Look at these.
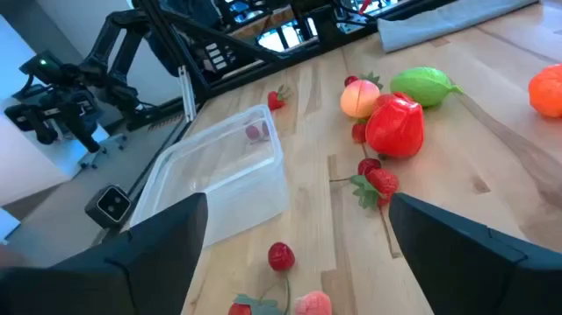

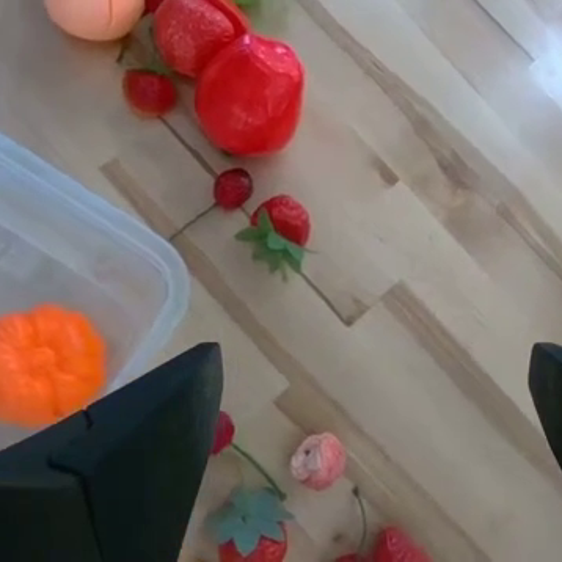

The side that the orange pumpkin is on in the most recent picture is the left.
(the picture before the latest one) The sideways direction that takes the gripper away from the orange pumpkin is left.
